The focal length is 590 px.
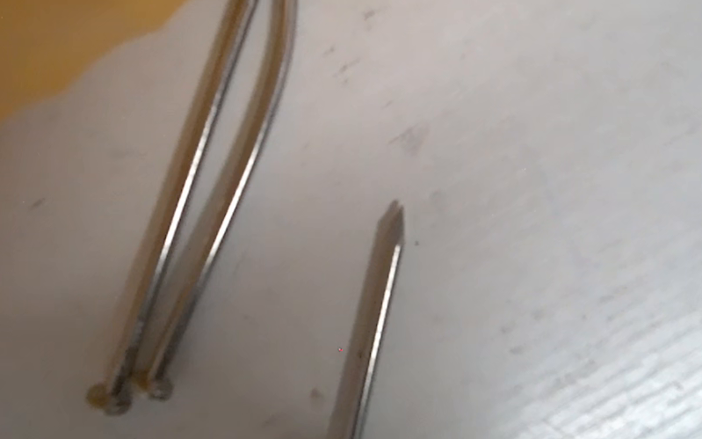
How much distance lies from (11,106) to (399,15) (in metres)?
0.059

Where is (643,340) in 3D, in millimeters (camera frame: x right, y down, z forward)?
(45, 17, 92)

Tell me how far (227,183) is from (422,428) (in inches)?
1.84

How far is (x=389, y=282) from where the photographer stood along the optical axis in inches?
3.58

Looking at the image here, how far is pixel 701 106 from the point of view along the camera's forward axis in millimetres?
89

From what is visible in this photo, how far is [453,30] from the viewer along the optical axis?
8.7 cm

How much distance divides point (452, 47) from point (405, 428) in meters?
0.055

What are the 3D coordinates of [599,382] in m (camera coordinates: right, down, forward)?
(0.038, 0.024, 0.093)

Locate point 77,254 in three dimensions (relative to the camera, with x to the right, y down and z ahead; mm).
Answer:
(-42, 5, 90)

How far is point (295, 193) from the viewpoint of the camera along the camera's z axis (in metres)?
0.089

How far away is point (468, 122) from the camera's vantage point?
8.9 centimetres

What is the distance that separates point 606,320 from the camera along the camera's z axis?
0.092m

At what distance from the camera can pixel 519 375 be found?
0.093 meters

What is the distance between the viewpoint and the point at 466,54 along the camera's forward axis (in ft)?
0.287

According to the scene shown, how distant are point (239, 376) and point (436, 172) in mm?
42

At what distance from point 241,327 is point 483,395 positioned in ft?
0.128

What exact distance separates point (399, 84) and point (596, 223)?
0.118ft

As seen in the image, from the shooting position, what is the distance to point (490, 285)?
0.091 metres
